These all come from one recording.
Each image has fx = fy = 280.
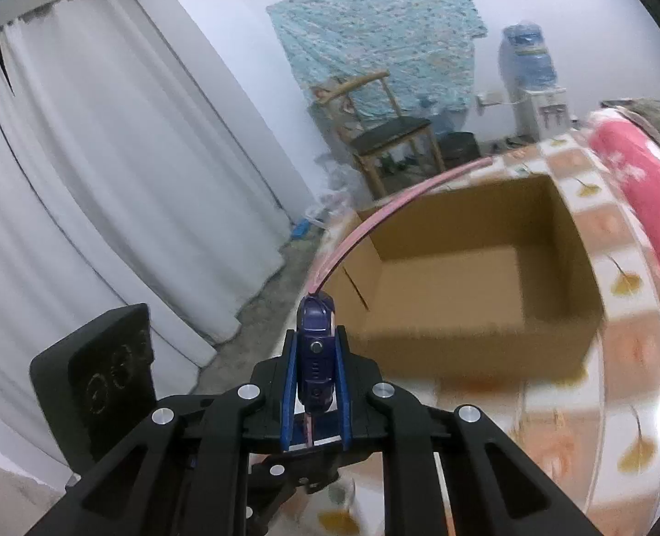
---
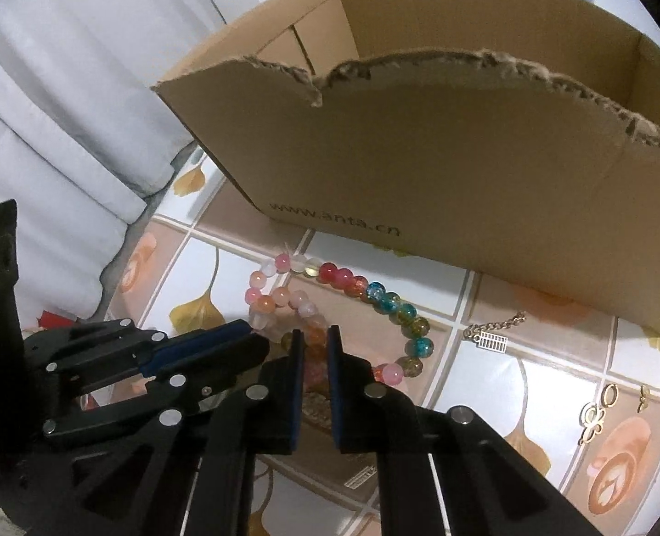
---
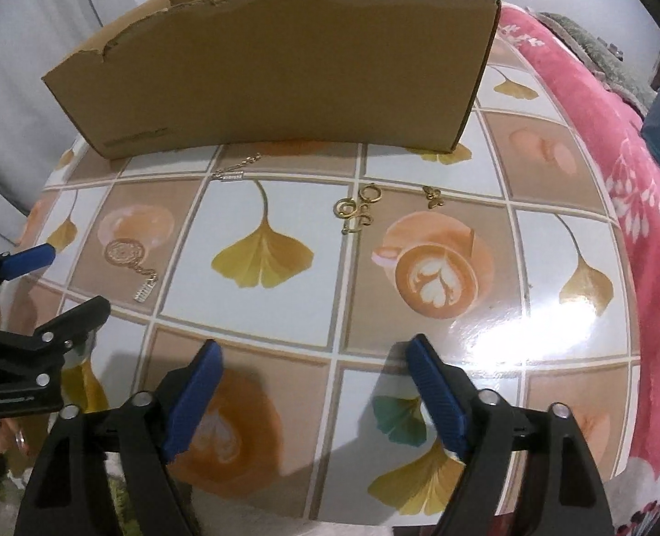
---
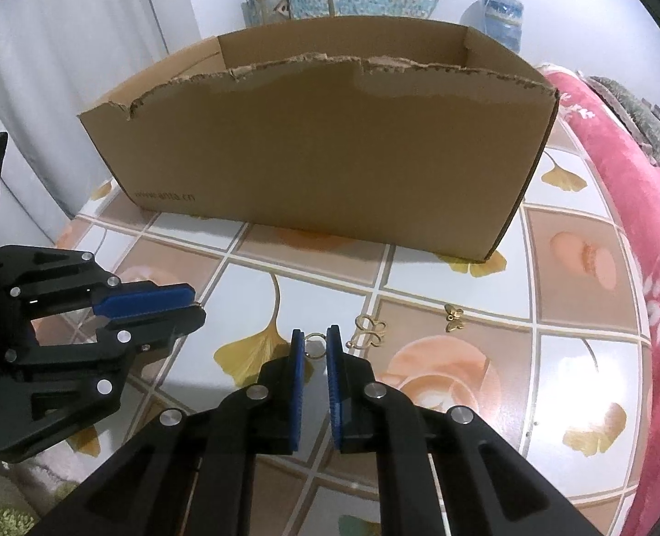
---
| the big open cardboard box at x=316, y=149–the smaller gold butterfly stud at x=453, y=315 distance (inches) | 4 |
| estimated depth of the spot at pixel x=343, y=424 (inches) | 3 |
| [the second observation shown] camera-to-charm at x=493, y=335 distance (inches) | 5 |
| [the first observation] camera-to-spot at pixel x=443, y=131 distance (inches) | 61 |
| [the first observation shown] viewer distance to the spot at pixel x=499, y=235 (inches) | 14 |
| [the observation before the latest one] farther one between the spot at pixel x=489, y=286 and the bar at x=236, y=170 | bar at x=236, y=170 |
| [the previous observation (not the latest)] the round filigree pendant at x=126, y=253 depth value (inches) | 6 |
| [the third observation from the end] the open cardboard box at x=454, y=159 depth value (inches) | 3 |
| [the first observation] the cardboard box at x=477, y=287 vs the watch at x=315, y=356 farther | cardboard box |
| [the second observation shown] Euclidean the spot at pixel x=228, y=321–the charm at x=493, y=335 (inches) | 6 |
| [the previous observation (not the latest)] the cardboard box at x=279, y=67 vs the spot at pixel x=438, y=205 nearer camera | cardboard box at x=279, y=67 |
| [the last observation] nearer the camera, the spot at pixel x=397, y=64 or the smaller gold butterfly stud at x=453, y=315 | spot at pixel x=397, y=64 |
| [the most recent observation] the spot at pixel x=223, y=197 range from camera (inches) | 7 |
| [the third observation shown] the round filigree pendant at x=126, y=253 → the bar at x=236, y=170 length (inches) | 4 |
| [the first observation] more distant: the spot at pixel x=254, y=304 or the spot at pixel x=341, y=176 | spot at pixel x=341, y=176 |
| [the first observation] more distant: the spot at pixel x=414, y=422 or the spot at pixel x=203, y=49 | spot at pixel x=203, y=49 |
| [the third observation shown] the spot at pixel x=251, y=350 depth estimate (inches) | 5 |
